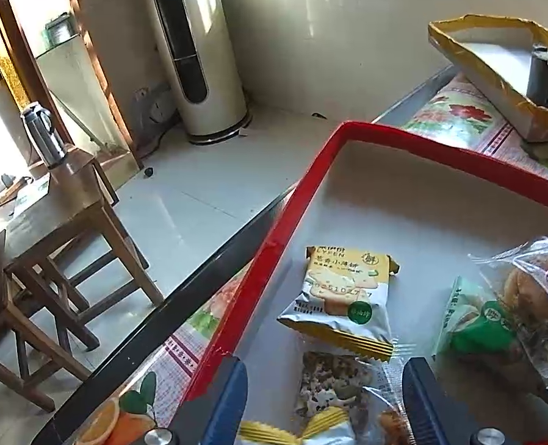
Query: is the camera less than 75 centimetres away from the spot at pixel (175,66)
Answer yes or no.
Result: no
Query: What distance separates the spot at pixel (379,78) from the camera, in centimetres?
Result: 139.3 centimetres
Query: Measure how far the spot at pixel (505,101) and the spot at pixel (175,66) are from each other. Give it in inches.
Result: 61.3 inches
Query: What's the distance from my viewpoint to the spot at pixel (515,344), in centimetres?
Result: 12.1 centimetres
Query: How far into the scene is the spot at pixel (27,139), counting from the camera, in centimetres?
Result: 139.0 centimetres
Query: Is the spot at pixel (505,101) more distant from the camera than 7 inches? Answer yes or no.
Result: yes
